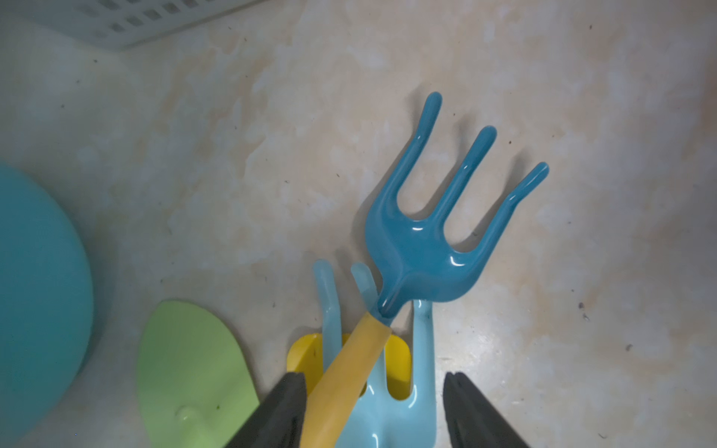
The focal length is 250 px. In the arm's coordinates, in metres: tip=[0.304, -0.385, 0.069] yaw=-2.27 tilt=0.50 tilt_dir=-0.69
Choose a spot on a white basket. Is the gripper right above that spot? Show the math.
White basket: pixel (113, 24)
Spot straight below the gripper: (366, 347)
Gap right in the picture ≈ -0.118 m
Gap up in the picture ≈ 0.145 m
Picture right, in the arm's axes = (cos(yaw), sin(yaw)) = (cos(-2.27), sin(-2.27)) = (-0.644, -0.765)
Picture up, in the arm's axes = (-sin(yaw), cos(yaw)) = (0.765, -0.644)
Move = gap right · picture right + gap up · picture up = -0.118 · (-0.644, -0.765) + 0.145 · (0.765, -0.644) = (0.187, -0.003) m
New position = tip + move = (0.304, -0.385) + (0.187, -0.003) = (0.491, -0.388) m
Distance to move = √(0.187² + (-0.003)²) = 0.187 m
Lined up (within 0.02 m)? 0.187 ≥ 0.02, so no
